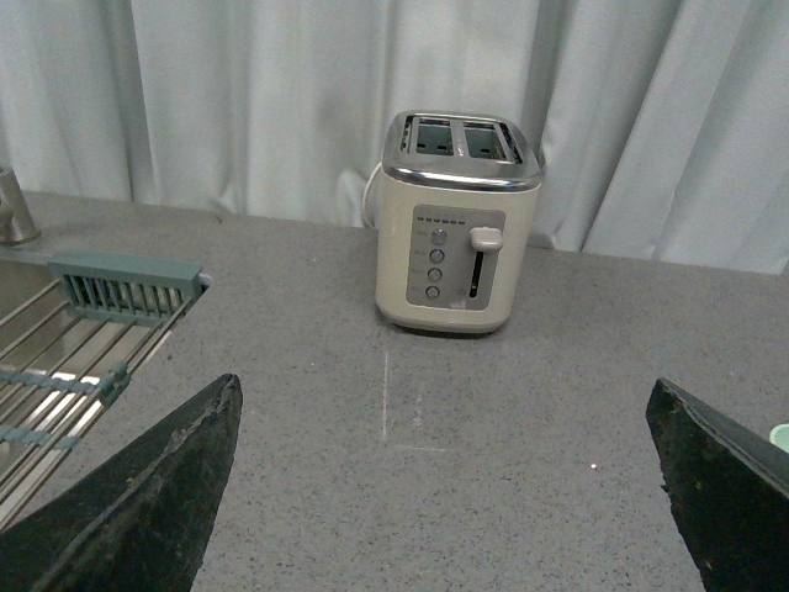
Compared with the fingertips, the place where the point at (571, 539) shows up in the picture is lower.
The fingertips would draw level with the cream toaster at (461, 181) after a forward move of 13.8 inches.
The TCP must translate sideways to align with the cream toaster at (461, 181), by 2.0 inches right.
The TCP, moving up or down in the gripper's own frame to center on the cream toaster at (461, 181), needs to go 2.1 inches down.
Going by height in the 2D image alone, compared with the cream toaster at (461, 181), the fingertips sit lower.
